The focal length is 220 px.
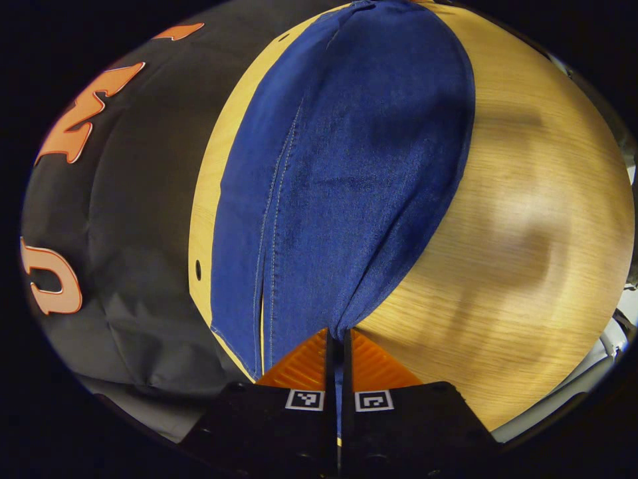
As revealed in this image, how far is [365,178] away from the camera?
0.455ft

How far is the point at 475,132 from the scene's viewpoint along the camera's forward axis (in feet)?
0.285

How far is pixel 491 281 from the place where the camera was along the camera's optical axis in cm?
8.6

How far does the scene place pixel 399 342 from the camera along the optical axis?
12.4 centimetres

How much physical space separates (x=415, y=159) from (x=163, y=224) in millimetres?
619

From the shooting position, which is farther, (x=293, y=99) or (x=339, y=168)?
(x=293, y=99)

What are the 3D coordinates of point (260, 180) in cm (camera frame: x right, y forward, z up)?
(-7.0, 23.8, 7.9)

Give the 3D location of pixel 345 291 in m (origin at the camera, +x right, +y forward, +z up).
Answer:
(0.019, 0.146, -0.042)

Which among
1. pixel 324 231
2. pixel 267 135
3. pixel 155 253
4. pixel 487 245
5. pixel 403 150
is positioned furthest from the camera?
pixel 155 253

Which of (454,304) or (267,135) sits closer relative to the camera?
(454,304)

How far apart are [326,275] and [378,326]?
0.059m

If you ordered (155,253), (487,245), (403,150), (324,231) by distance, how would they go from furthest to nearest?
(155,253) → (324,231) → (403,150) → (487,245)

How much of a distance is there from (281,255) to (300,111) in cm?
17.6

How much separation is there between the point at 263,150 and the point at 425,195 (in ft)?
0.683

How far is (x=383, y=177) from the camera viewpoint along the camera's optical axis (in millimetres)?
129

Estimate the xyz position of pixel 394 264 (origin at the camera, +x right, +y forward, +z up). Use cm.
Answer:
(4.7, 12.7, -1.8)

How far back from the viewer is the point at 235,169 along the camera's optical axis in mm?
296

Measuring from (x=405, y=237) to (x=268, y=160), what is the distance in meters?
0.187

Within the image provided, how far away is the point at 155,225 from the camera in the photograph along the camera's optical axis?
0.461 meters

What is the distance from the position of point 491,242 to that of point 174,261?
702mm

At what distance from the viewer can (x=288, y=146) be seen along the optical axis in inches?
7.95

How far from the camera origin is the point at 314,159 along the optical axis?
0.567 feet

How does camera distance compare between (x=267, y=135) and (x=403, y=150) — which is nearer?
(x=403, y=150)
